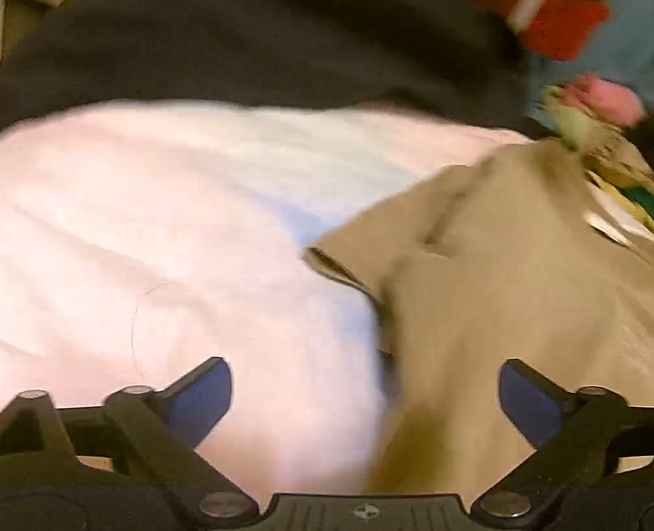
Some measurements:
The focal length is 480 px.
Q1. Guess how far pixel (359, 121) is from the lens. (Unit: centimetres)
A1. 38.3

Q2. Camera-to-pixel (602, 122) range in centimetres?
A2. 112.5

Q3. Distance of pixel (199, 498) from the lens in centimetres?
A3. 6.4

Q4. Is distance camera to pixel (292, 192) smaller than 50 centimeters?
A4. Yes

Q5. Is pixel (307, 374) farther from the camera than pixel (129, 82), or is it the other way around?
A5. pixel (129, 82)

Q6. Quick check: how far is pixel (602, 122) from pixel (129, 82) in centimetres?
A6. 123.5

